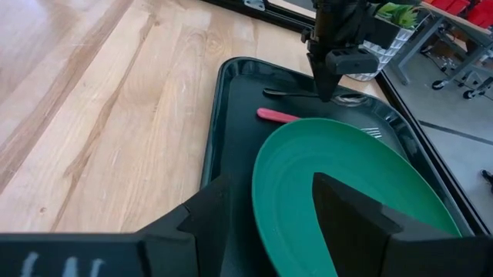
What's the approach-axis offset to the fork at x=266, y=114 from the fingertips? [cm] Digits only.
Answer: 24.6
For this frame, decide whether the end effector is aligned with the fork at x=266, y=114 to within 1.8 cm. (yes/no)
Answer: no
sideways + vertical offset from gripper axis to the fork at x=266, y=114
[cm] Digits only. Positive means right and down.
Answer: 1.5, 3.3
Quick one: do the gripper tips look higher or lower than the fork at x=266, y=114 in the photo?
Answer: lower
